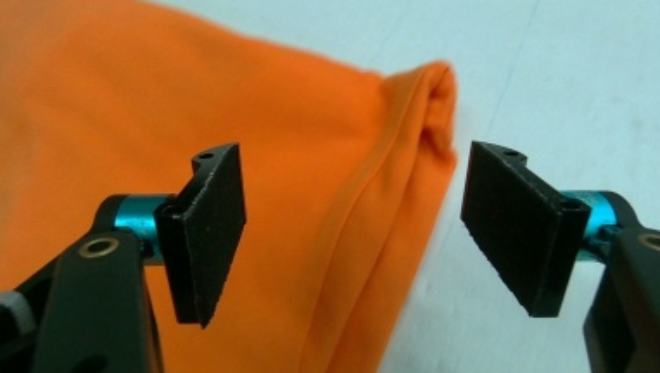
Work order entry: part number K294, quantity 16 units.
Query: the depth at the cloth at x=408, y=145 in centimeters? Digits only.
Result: 17.3
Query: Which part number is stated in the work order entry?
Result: The part number stated in the work order entry is K294.
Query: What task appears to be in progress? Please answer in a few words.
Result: Grasping or folding fabric
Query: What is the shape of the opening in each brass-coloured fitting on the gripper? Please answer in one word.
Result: Round
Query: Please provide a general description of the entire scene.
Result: A piece of orange fabric with a folded edge lies on a pale, light-coloured surface. Two black gripper jaws with metallic blue parts are visible on either side of the image, open around the edge of the fabric.
